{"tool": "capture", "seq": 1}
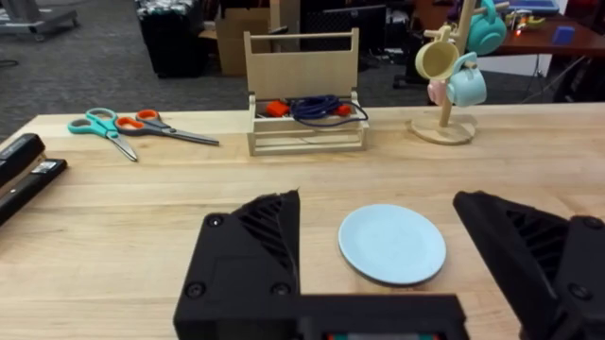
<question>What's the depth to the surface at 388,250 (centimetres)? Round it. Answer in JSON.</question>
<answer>{"answer_cm": 37}</answer>
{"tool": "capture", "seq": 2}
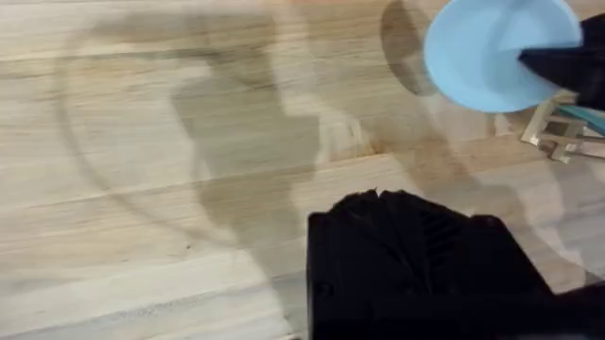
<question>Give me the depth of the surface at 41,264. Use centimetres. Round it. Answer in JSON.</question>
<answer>{"answer_cm": 36}</answer>
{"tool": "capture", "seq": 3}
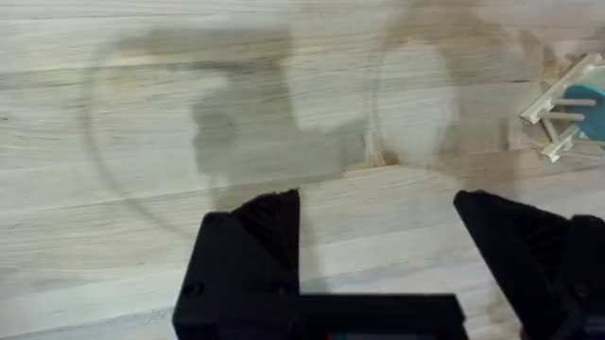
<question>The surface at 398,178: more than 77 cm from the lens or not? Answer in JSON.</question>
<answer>{"answer": false}</answer>
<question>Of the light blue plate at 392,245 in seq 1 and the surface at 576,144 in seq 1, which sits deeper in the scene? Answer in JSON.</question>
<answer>{"answer": "surface at 576,144 in seq 1"}</answer>
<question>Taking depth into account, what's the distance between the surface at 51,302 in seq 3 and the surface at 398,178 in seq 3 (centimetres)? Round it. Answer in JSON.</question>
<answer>{"answer_cm": 43}</answer>
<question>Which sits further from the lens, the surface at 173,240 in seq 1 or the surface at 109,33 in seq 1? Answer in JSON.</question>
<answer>{"answer": "surface at 109,33 in seq 1"}</answer>
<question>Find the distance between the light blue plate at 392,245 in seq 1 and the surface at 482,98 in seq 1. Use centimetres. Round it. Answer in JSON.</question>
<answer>{"answer_cm": 27}</answer>
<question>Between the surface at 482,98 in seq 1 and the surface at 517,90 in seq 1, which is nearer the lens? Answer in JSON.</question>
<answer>{"answer": "surface at 482,98 in seq 1"}</answer>
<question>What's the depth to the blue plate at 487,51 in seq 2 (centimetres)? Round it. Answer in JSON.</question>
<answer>{"answer_cm": 28}</answer>
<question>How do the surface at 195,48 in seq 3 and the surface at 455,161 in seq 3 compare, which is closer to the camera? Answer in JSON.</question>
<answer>{"answer": "surface at 195,48 in seq 3"}</answer>
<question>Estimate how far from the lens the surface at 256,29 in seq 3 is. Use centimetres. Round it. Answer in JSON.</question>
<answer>{"answer_cm": 36}</answer>
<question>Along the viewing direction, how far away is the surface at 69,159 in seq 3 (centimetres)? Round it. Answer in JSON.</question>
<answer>{"answer_cm": 35}</answer>
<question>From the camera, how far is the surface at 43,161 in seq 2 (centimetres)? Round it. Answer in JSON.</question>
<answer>{"answer_cm": 34}</answer>
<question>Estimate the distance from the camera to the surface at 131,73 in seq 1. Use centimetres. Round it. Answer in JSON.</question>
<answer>{"answer_cm": 275}</answer>
